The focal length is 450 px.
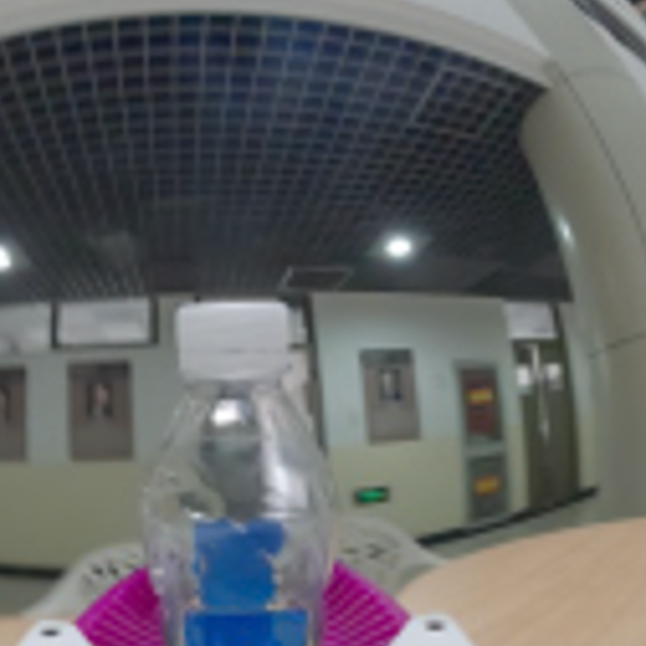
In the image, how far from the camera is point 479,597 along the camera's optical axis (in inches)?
25.42

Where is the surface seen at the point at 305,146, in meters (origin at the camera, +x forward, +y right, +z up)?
(2.289, -0.064, 0.955)

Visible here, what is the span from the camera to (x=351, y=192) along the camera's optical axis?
9.294 ft

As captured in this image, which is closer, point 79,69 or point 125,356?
point 79,69

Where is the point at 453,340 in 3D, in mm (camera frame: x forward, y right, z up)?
(5019, 1514, -169)

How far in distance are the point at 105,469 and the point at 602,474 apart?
382.2cm

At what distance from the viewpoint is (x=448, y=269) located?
4.284 metres

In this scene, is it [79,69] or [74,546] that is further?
[74,546]

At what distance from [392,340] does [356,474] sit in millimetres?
1442

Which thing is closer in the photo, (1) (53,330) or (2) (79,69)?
(2) (79,69)

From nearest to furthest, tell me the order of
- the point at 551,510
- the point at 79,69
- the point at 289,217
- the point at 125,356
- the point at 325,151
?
the point at 79,69 < the point at 325,151 < the point at 289,217 < the point at 125,356 < the point at 551,510

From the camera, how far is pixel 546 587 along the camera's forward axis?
0.624 meters

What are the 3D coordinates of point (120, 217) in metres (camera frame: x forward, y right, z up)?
(2.569, -1.234, 0.697)

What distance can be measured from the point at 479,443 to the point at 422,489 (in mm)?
897

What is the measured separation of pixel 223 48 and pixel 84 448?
3404 mm

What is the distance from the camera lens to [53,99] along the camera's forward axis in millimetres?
1522

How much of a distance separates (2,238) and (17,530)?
8.549ft

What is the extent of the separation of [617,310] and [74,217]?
3.078 metres

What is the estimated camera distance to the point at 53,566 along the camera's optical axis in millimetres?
3022

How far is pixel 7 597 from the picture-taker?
7.553ft

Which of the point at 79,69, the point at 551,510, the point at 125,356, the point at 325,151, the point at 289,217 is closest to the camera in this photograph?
the point at 79,69

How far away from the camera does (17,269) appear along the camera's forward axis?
110.83 inches

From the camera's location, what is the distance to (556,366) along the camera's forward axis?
554.7 cm
